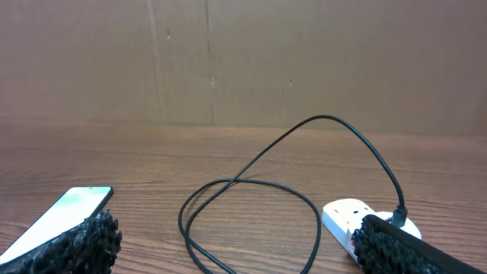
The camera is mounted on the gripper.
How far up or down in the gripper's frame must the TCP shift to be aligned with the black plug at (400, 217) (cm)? Move the gripper 10.4 cm down.
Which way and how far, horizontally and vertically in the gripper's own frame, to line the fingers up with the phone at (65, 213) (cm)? You'd move 25.6 cm left and 17.8 cm down.
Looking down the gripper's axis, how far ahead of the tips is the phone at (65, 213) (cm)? 20.2 cm.
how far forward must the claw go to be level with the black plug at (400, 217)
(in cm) 11.8 cm along the approach axis.
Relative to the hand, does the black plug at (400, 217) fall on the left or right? I'm going with right.
